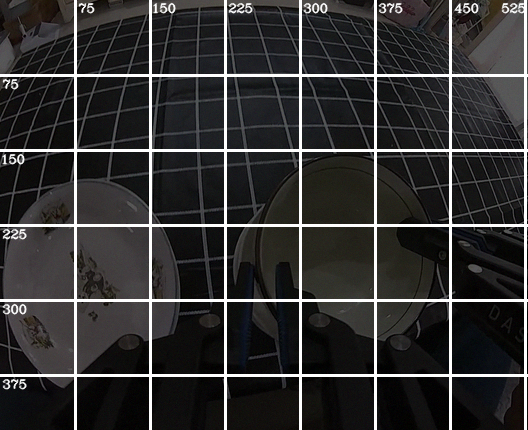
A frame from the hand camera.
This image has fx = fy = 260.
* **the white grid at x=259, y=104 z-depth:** 28.9 centimeters
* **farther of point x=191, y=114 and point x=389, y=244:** Point x=191, y=114
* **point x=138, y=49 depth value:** 30.1 centimeters
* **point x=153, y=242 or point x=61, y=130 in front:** Point x=153, y=242
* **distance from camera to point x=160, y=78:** 28.5 centimeters
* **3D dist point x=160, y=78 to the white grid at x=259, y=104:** 13.5 centimeters
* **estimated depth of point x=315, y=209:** 13.6 centimeters
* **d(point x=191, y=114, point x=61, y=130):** 17.3 centimeters
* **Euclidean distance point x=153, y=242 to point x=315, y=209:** 12.2 centimeters
